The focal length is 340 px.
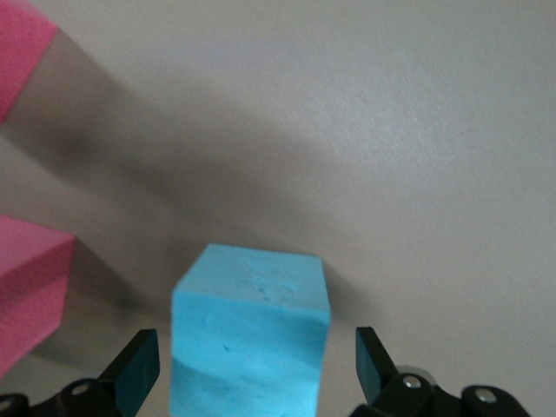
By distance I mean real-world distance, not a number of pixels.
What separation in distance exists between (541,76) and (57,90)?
0.761 ft

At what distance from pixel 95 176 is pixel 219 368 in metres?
0.117

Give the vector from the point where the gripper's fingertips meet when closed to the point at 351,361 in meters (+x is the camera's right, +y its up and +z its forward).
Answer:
(0.052, -0.027, 0.027)

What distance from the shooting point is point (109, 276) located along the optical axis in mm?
186

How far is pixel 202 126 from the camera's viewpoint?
166 millimetres

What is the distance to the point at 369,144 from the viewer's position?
0.165m

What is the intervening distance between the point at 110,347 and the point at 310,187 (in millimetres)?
150

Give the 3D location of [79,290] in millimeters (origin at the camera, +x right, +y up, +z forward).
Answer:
(-114, -46, 189)

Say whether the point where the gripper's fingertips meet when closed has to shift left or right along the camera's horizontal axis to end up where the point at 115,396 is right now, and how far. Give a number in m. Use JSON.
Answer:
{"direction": "left", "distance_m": 0.043}

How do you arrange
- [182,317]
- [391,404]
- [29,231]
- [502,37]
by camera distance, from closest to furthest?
[391,404] < [182,317] < [502,37] < [29,231]

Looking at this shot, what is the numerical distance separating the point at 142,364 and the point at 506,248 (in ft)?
0.595

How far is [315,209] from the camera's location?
0.567 feet

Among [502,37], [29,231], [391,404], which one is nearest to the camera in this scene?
[391,404]

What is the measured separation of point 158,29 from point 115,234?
4.17 inches

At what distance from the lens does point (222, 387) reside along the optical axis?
12.8 centimetres

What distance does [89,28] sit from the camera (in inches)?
6.23

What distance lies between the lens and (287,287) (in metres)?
0.137

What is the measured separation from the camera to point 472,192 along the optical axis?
0.168m

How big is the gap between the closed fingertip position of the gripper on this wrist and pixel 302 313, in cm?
5.2

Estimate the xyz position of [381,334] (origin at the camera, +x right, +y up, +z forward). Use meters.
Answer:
(0.057, -0.069, 0.187)

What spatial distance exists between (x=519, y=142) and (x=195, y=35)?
0.536 feet

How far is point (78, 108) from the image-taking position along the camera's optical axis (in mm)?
167

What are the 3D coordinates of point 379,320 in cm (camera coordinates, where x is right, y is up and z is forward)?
(5.5, -6.1, 18.5)

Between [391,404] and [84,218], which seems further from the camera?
[84,218]

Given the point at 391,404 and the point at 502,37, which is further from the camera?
the point at 502,37

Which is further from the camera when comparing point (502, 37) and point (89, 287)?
point (89, 287)

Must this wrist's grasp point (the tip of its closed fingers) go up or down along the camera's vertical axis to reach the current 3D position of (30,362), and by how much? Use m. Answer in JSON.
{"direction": "down", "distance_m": 0.032}
